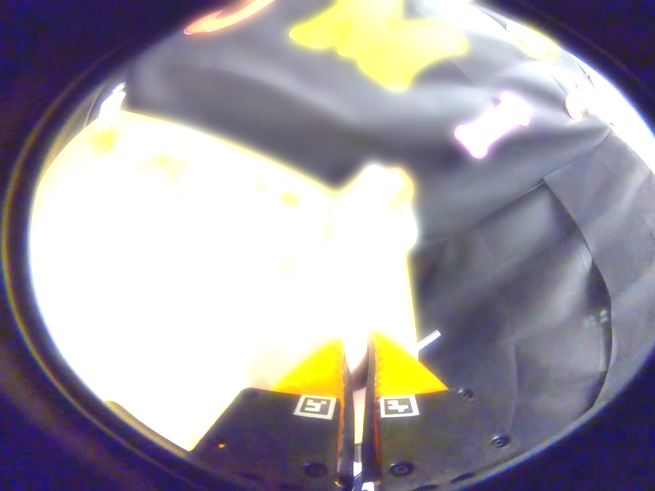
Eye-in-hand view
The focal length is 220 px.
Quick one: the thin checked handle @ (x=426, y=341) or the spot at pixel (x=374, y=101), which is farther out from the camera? The spot at pixel (x=374, y=101).
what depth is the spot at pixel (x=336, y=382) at 84 millimeters.
